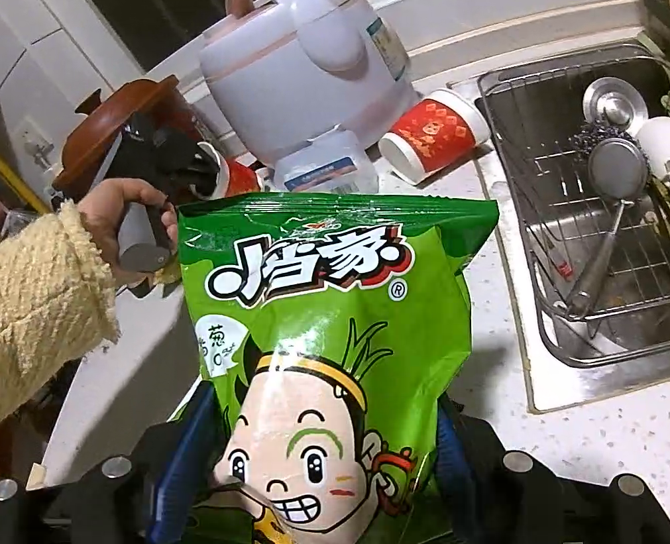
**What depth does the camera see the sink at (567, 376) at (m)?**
0.190 m

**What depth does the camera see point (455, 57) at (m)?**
0.500 m

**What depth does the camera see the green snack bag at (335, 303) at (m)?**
0.091 m

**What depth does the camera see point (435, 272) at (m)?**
0.101 m

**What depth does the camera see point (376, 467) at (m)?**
0.084 m

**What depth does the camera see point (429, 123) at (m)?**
0.339 m

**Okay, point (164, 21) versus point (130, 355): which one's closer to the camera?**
point (130, 355)

